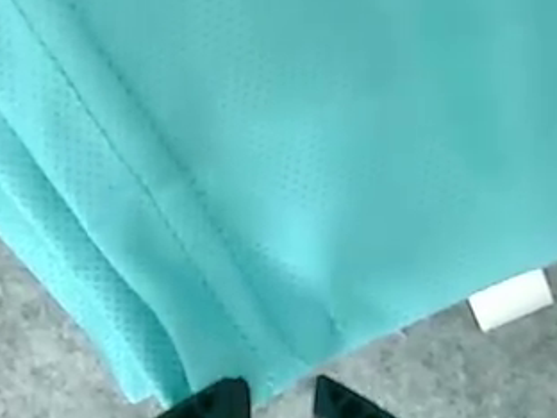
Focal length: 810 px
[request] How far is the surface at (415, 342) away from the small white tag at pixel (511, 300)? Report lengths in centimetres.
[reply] 1.9 cm
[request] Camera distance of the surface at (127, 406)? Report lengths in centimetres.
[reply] 14.9 cm
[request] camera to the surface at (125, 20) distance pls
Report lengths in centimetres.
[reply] 12.5 cm
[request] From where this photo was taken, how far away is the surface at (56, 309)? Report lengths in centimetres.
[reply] 13.9 cm
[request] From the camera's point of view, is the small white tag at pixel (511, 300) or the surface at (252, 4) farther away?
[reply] the small white tag at pixel (511, 300)
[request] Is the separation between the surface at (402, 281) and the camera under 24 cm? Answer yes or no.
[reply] yes
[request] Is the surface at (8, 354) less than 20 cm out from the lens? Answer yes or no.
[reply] yes
